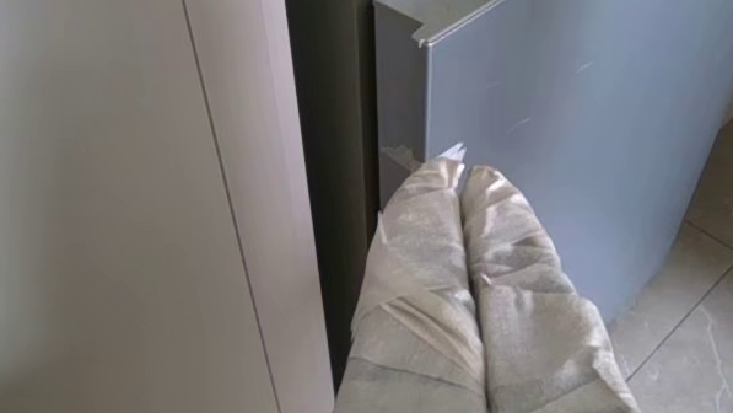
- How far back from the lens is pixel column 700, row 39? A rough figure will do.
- 833 millimeters
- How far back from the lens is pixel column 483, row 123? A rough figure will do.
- 580 millimeters
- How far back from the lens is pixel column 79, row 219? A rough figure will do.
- 467 millimeters
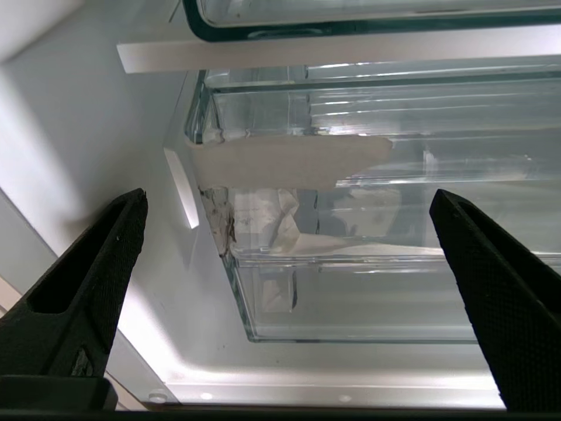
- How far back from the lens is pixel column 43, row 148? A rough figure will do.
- 106 millimeters
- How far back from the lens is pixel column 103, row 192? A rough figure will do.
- 127 millimeters
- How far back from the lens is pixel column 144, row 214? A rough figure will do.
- 127 millimeters
